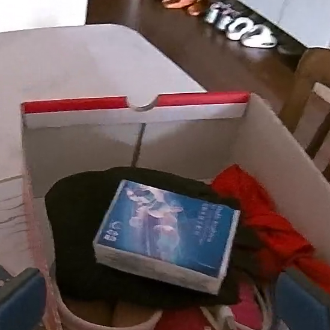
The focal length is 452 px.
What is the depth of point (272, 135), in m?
0.381
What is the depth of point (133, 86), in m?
0.568
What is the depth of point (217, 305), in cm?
25.7
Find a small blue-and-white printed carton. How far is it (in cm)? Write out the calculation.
Location: (167, 238)
Edges: (102, 220), (230, 253)
Apparent size = √((230 - 102)² + (253 - 220)²) = 132 px
True size ≈ 7.7 cm
Distance = focal length · true size / apparent size = 452 · 7.7 / 132 = 26.4 cm
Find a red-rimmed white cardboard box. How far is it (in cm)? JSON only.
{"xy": [317, 189], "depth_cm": 33.2}
